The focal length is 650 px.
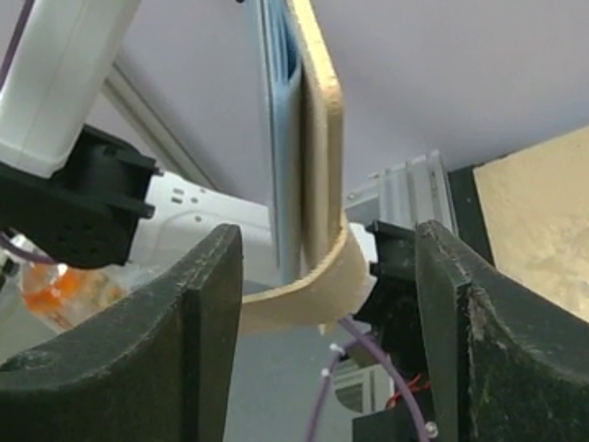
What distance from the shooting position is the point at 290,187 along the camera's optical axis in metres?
0.159

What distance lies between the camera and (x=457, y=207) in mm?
768

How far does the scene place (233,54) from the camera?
0.749 metres

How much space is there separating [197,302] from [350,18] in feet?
2.158

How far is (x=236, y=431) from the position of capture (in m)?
0.707

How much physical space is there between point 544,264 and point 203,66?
1.459ft

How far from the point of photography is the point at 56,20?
382mm

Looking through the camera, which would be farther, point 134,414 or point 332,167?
point 332,167

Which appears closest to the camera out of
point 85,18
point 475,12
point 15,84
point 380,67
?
point 85,18

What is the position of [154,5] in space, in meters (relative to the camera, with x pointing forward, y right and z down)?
(0.715, -0.158, -0.243)

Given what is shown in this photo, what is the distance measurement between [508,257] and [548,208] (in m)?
0.077

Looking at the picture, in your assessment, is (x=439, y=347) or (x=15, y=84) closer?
(x=439, y=347)

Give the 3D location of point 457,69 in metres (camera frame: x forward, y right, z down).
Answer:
(0.739, 0.193, -0.179)

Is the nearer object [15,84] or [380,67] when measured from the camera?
[15,84]

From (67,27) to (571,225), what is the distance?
51.8cm

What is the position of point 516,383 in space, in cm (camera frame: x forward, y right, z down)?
(6.9, 2.4, 1.7)

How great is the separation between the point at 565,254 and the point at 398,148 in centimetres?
27.4

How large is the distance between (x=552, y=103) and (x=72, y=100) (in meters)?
0.569

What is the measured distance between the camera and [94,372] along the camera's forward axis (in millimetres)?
67

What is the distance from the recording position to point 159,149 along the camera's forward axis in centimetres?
82.2

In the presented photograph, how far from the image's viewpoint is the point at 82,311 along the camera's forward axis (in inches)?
32.68

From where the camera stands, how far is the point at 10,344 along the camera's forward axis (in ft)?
9.097

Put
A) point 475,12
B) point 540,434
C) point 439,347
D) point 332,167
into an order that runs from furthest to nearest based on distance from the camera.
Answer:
1. point 475,12
2. point 332,167
3. point 439,347
4. point 540,434
